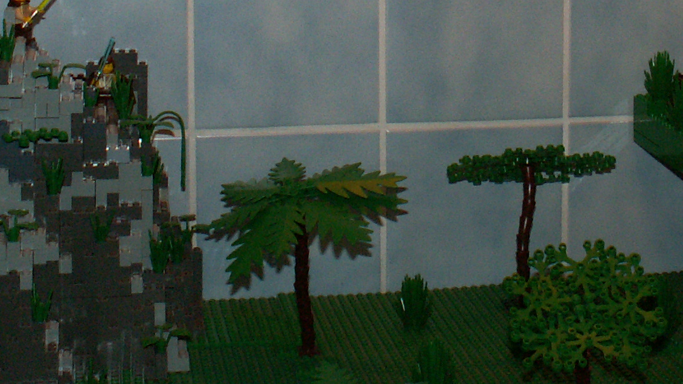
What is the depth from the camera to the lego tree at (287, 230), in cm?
117.5
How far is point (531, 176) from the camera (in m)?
1.23
